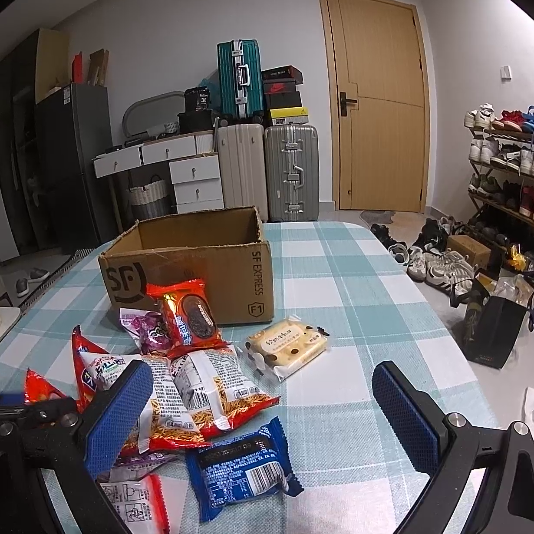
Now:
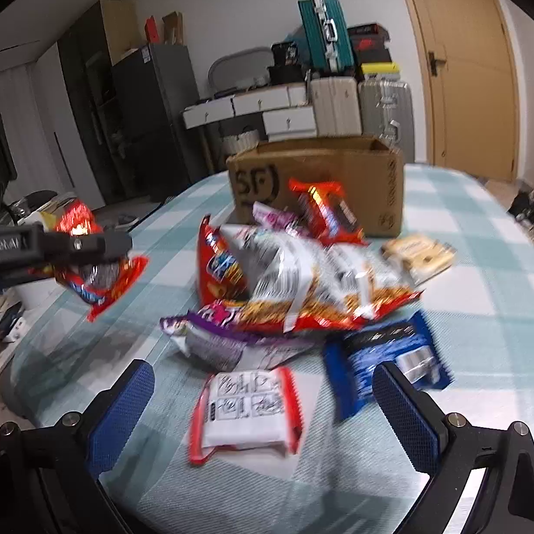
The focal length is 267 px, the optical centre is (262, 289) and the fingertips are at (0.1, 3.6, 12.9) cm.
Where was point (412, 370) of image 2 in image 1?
[261, 483]
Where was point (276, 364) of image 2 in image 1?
[144, 474]
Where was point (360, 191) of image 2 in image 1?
[225, 284]
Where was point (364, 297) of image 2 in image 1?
[217, 411]
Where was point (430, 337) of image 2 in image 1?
[285, 446]
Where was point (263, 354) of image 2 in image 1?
[128, 470]
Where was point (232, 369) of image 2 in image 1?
[107, 481]
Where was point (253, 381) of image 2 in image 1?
[124, 492]
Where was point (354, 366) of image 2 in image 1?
[207, 479]
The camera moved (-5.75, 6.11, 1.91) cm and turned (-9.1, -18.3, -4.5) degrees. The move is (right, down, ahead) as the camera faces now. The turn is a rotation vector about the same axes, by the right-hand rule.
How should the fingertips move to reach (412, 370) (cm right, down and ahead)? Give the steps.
In image 1: (261, 483)
Lens distortion: too large to triangulate
Depth ≈ 14.5 cm
Right of the camera ≈ 9.6 cm
Down from the camera ≈ 5.2 cm
From the fingertips = (right, down, depth) − fingertips = (9.6, 5.2, 14.5) − (0.1, 3.6, 12.9) = (9.5, 1.6, 1.6) cm
Between the fingers? no
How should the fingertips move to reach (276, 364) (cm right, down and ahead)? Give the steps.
In image 1: (144, 474)
Lens distortion: too large to triangulate
Depth ≈ 18.8 cm
Right of the camera ≈ 1.1 cm
Down from the camera ≈ 5.4 cm
From the fingertips = (right, down, depth) − fingertips = (1.1, 5.4, 18.8) − (0.1, 3.6, 12.9) = (1.0, 1.8, 5.9) cm
Between the fingers? no
